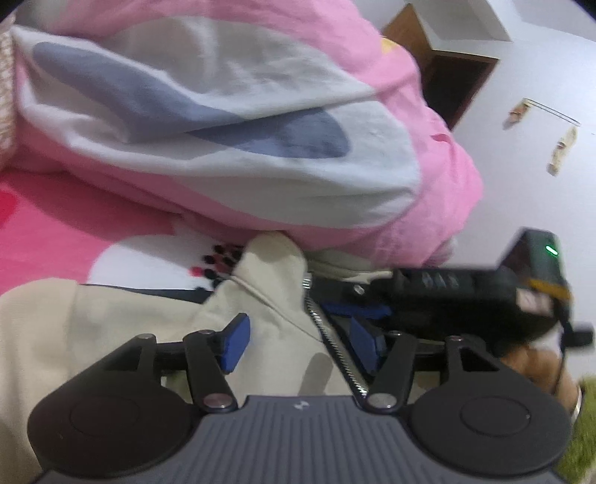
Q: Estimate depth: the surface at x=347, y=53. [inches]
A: 6.2 inches.
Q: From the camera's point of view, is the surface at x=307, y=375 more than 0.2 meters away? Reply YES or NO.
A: NO.
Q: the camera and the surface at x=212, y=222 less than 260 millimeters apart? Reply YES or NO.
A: YES.
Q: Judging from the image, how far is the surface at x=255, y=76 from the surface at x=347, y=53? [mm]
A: 74 millimeters.
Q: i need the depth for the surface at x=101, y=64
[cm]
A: 10.3 centimeters.
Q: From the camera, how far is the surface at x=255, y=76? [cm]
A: 13.8 centimeters.
